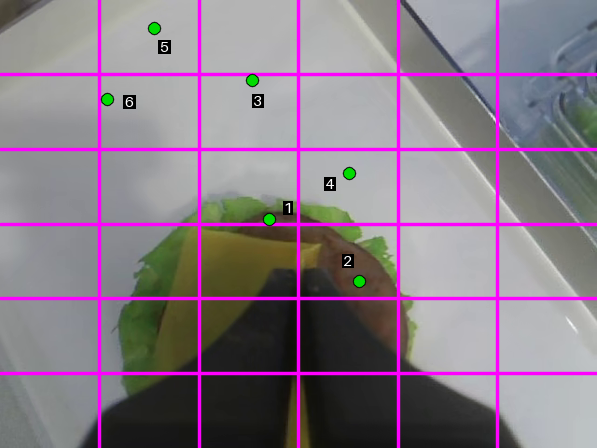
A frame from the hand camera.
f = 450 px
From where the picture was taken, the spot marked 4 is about 218 mm away.
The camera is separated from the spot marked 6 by 231 mm.
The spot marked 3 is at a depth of 229 mm.
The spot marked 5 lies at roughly 238 mm from the camera.
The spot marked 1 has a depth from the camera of 174 mm.
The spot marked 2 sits 168 mm from the camera.
